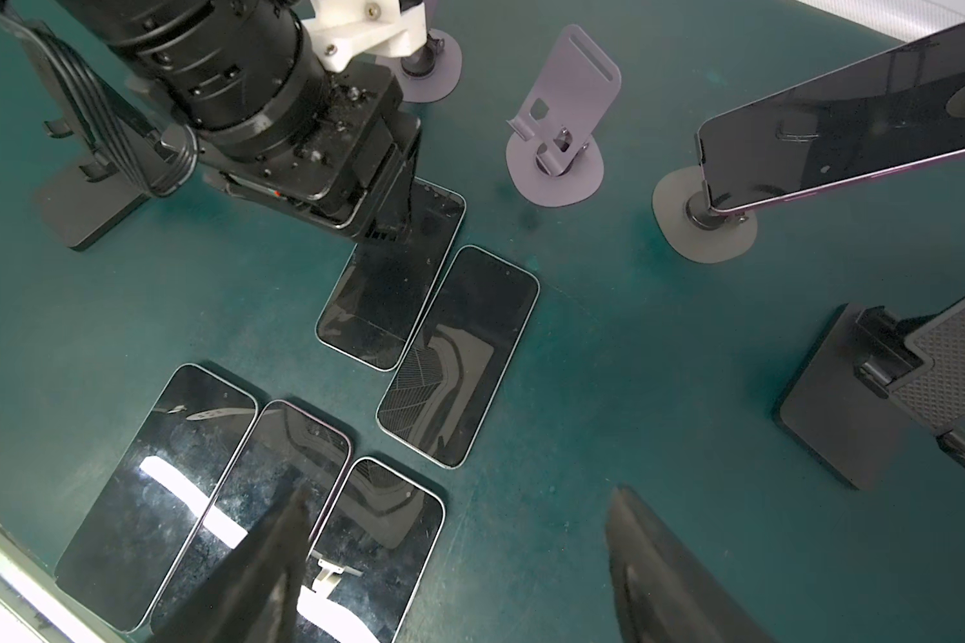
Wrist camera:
To spot the dark phone near the beginning of an edge-to-edge sweep of the photo, should the sweep begin at the left or right edge? Right
Looking at a transparency of this image from its reverse side, is the dark phone to the right or left? Left
